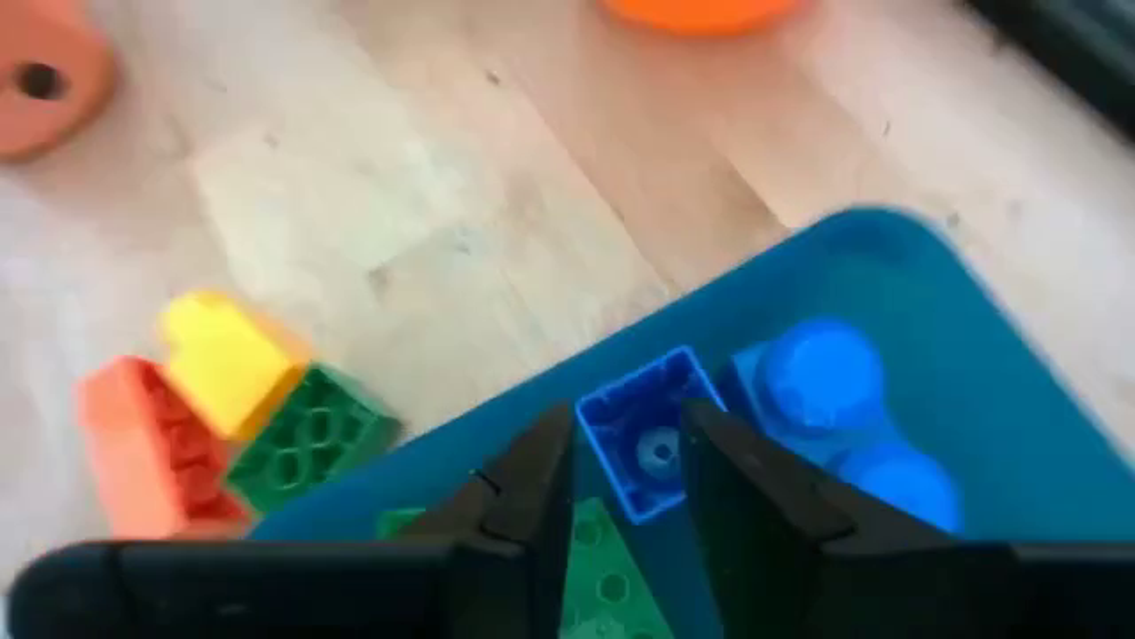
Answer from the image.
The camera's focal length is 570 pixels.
**Question:** Would a robot that believes the blue brick at pixel (628, 414) is further right than the yellow brick at pixel (238, 361) in this view be mistaken?
**Answer:** no

**Question:** If the aim is to nudge the blue brick at pixel (628, 414) so it ends up nearer the yellow brick at pixel (238, 361), should the gripper contact the blue brick at pixel (628, 414) on its left or right side from the camera's perspective?
**Answer:** right

